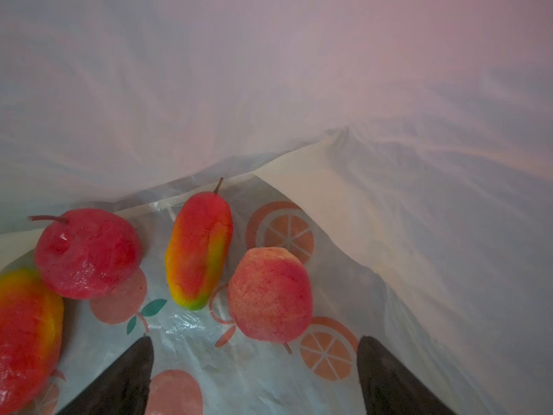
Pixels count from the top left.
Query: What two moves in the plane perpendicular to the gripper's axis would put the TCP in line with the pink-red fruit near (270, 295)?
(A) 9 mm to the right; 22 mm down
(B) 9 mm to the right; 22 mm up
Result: (A)
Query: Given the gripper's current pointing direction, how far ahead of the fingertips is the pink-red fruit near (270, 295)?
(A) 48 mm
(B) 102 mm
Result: (A)
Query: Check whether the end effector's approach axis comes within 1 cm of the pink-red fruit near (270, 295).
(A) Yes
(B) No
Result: (B)
